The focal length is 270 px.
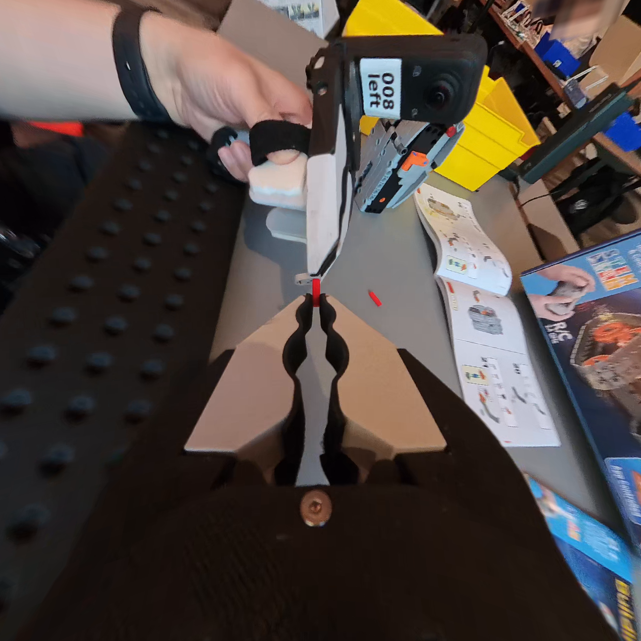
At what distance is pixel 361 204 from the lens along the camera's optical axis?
0.32 meters

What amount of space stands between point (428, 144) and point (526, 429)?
30.1 centimetres

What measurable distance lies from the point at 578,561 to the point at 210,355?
0.35m

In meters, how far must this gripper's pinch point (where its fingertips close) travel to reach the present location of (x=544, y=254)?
0.54

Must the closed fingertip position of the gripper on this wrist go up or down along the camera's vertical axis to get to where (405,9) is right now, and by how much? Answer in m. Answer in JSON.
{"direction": "up", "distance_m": 0.473}

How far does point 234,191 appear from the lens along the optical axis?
22.7cm

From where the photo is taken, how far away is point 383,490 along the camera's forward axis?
53 mm

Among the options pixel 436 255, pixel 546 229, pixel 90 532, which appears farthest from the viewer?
pixel 546 229

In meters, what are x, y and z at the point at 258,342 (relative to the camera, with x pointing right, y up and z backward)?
(-0.023, -0.008, -0.099)

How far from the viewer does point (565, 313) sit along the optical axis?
1.050ft

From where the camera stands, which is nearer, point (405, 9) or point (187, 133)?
point (187, 133)

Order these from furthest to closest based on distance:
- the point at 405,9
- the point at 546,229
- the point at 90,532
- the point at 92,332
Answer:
the point at 546,229
the point at 405,9
the point at 92,332
the point at 90,532

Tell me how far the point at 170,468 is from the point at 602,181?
3006 millimetres

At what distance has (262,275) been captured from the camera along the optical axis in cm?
22.6

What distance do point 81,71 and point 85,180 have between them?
143 millimetres

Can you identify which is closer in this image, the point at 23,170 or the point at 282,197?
the point at 282,197

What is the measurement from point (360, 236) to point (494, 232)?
0.29 m

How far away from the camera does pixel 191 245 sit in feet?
0.61

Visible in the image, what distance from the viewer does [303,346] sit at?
0.350 ft

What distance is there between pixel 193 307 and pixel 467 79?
0.744ft

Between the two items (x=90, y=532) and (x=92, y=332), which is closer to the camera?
(x=90, y=532)

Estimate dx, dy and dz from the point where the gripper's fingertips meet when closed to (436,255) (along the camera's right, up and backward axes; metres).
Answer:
(0.151, 0.071, -0.194)

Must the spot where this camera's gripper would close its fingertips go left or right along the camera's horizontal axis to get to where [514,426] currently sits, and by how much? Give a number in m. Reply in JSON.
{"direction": "right", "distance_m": 0.196}

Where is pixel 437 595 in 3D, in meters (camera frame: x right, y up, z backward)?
(0.018, -0.041, -0.040)

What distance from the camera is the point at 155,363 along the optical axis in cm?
14.8

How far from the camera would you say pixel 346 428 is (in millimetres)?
70

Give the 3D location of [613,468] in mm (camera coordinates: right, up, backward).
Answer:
(282, -142, -259)
